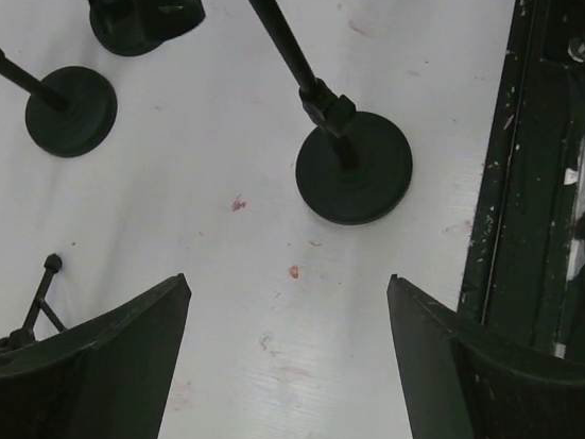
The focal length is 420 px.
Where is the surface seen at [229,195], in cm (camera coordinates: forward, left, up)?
(44.5, 6.6, 2.5)

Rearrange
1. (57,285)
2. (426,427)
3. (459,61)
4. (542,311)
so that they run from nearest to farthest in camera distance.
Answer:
1. (426,427)
2. (542,311)
3. (459,61)
4. (57,285)

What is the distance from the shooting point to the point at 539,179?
39.1 centimetres

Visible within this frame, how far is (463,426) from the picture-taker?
7.7 centimetres

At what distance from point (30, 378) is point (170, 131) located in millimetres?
438

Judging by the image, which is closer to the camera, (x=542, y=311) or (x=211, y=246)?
(x=542, y=311)

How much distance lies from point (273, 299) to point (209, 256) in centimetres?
8.1

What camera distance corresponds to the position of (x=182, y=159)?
46.4 cm

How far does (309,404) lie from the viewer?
1.260ft

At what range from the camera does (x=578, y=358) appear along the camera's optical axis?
348 mm

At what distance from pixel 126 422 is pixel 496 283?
36.2 centimetres

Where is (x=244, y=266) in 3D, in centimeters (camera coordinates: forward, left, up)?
(42.5, 4.9, -4.8)

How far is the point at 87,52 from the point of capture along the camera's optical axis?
0.520m

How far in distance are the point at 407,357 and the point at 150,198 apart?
396 millimetres

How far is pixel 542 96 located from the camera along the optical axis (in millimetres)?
407

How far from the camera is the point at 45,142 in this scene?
485mm

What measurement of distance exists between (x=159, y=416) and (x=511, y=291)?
1.146 feet

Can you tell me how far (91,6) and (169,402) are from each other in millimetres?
465

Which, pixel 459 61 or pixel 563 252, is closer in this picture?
pixel 563 252

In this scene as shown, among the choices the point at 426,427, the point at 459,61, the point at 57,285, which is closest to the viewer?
the point at 426,427

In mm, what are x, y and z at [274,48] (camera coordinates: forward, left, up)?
(473, 20, 191)

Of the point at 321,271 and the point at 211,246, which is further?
the point at 211,246

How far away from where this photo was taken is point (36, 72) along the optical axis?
1.734 ft
